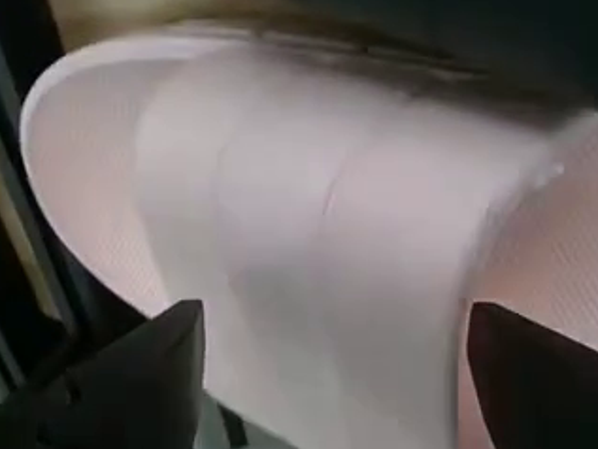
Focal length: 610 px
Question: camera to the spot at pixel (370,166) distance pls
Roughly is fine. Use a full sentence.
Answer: The estimated depth of the spot at pixel (370,166) from the camera is 0.11m.

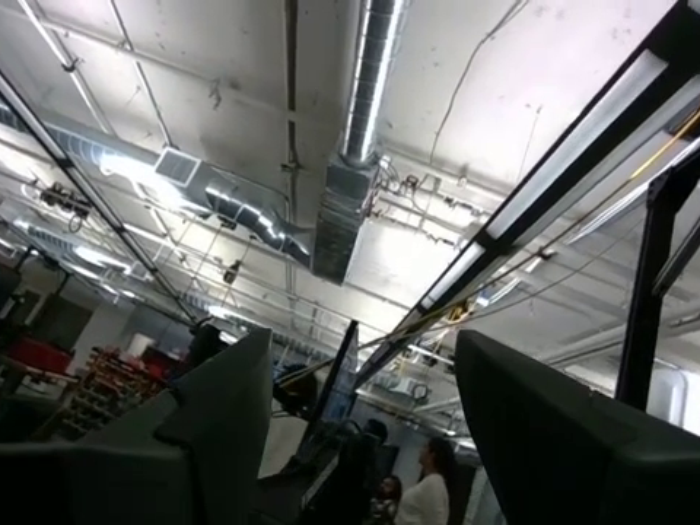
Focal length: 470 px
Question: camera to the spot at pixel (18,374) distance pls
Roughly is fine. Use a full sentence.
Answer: The estimated depth of the spot at pixel (18,374) from the camera is 4.15m.

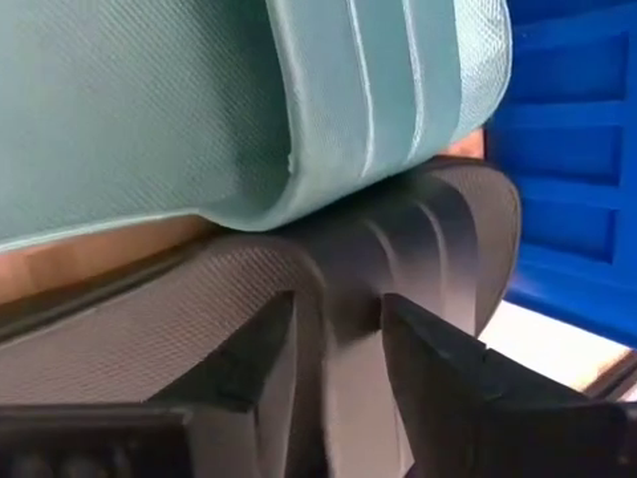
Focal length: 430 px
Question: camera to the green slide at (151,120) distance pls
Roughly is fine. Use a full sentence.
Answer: The estimated depth of the green slide at (151,120) from the camera is 0.10m.

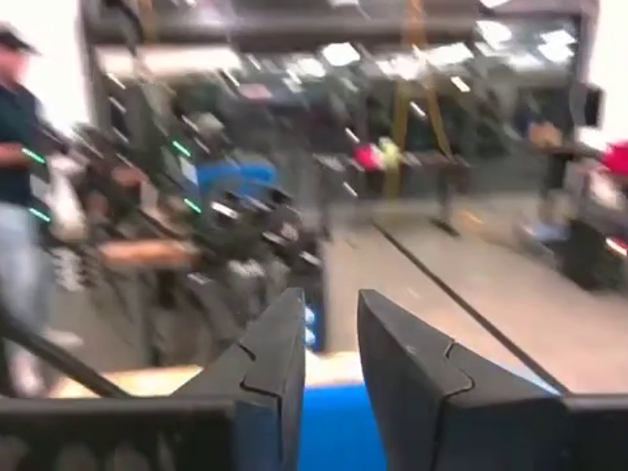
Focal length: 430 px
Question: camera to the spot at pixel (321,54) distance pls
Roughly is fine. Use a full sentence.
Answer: The estimated depth of the spot at pixel (321,54) from the camera is 4.57m.

